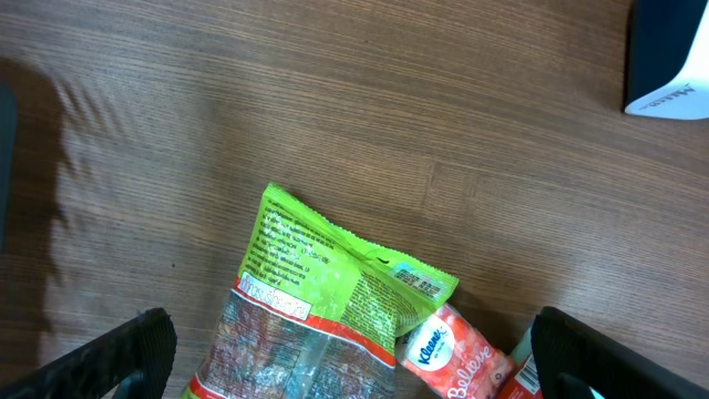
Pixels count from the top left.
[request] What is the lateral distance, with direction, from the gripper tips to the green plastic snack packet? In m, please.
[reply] The lateral offset of the green plastic snack packet from the gripper fingertips is 0.013 meters left.
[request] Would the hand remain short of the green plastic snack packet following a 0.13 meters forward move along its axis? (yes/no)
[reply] no
